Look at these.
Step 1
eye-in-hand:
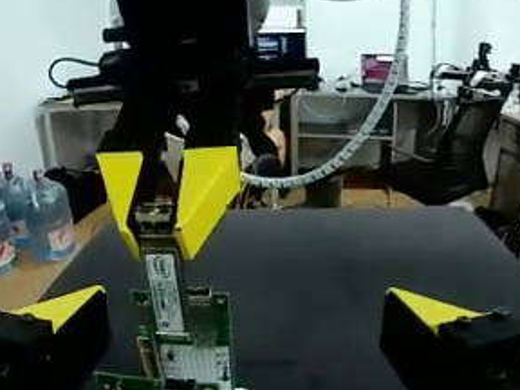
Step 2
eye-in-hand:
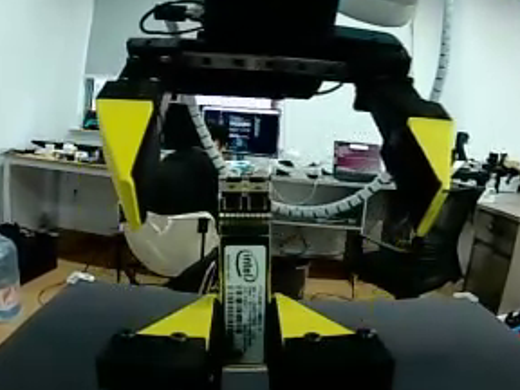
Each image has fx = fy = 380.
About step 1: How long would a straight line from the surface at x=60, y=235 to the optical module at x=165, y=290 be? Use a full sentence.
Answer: Taking depth into account, the surface at x=60, y=235 and the optical module at x=165, y=290 are 200.8 cm apart.
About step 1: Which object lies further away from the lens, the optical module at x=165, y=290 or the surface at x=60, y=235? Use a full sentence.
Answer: Between the optical module at x=165, y=290 and the surface at x=60, y=235, the one lying at greater depth is the surface at x=60, y=235.
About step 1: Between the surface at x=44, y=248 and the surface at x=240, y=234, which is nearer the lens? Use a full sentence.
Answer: Looking at the surface at x=240, y=234 and the surface at x=44, y=248, the camera sits closer to the surface at x=240, y=234.
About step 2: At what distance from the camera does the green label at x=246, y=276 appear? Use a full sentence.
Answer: The distance from the camera to the green label at x=246, y=276 comes out to 10.1 cm.
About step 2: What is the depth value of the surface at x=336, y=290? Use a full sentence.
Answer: The z-distance from the camera to the surface at x=336, y=290 is 252.4 cm.
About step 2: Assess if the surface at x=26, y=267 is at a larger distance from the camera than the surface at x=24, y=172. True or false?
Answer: False.
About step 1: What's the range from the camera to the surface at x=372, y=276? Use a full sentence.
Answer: The camera is separated from the surface at x=372, y=276 by 49.4 cm.
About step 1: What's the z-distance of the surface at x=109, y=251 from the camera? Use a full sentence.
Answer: From the lens, the surface at x=109, y=251 is about 55.8 cm away.
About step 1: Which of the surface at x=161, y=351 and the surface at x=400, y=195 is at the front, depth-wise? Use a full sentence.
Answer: Between the surface at x=161, y=351 and the surface at x=400, y=195, the one closer to the camera is the surface at x=161, y=351.
